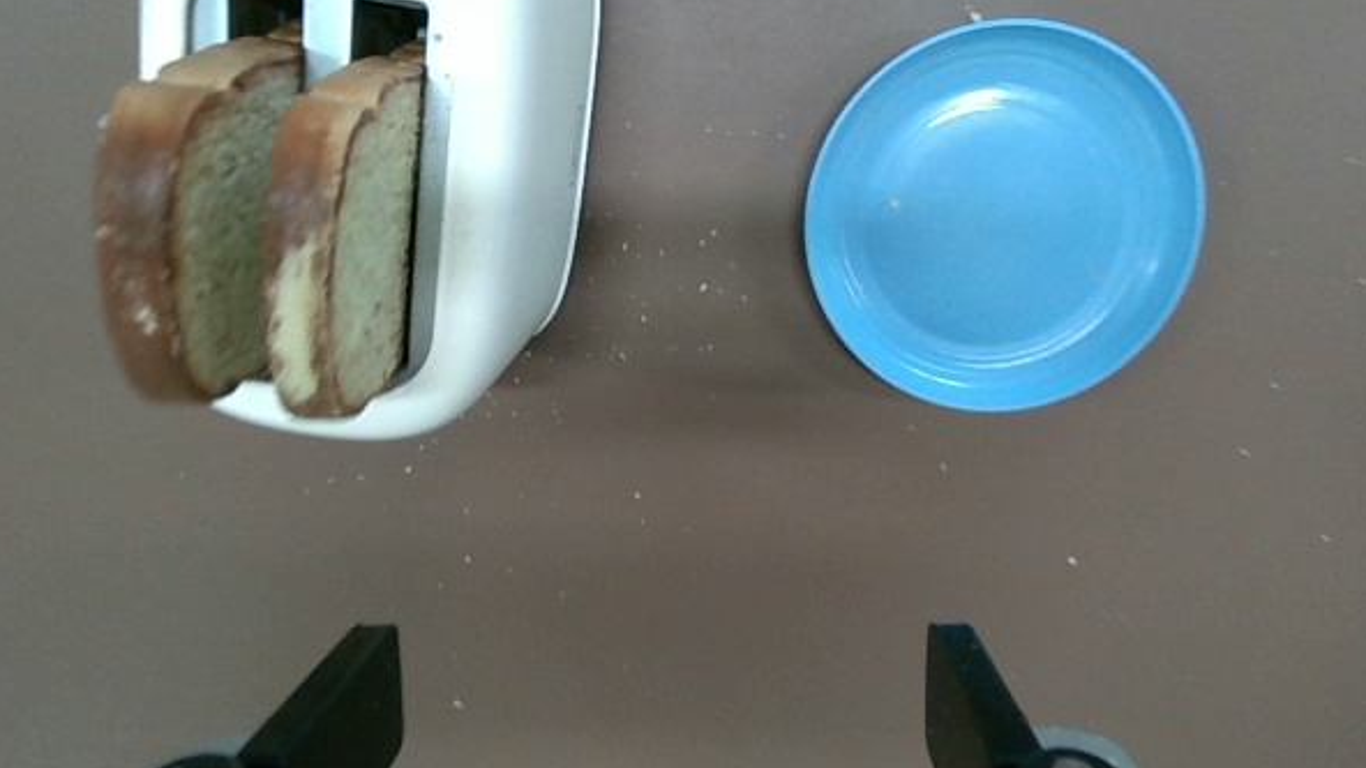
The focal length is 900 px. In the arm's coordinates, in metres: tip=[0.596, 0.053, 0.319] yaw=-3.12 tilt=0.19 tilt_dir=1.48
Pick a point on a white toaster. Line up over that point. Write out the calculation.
White toaster: at (522, 44)
Spot straight below the gripper: (716, 256)
Offset right in the image ≈ -0.060 m
Offset up in the image ≈ 0.108 m
Image right, in the arm's axes = (cos(yaw), sin(yaw)) = (cos(-3.12), sin(-3.12)) = (-1.000, -0.022)
Image up, in the arm's axes = (-sin(yaw), cos(yaw)) = (0.022, -1.000)
Move = offset right × image right + offset up × image up = -0.060 × (-1.000, -0.022) + 0.108 × (0.022, -1.000) = (0.062, -0.107) m
Goal = tip + move = (0.596, 0.053) + (0.062, -0.107) = (0.658, -0.054) m
Distance to move = √(0.062² + (-0.107)²) = 0.124 m
Lined up before the move (within 0.02 m)? 0.124 ≥ 0.02, so no
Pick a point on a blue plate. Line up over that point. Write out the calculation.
Blue plate: at (1004, 217)
Spot straight below the gripper: (716, 256)
Offset right in the image ≈ 0.150 m
Offset up in the image ≈ 0.020 m
Image right, in the arm's axes = (cos(yaw), sin(yaw)) = (cos(-3.12), sin(-3.12)) = (-1.000, -0.022)
Image up, in the arm's axes = (-sin(yaw), cos(yaw)) = (0.022, -1.000)
Move = offset right × image right + offset up × image up = 0.150 × (-1.000, -0.022) + 0.020 × (0.022, -1.000) = (-0.150, -0.023) m
Goal = tip + move = (0.596, 0.053) + (-0.150, -0.023) = (0.446, 0.030) m
Distance to move = √((-0.150)² + (-0.023)²) = 0.152 m
Lined up before the move (within 0.02 m)? 0.152 ≥ 0.02, so no
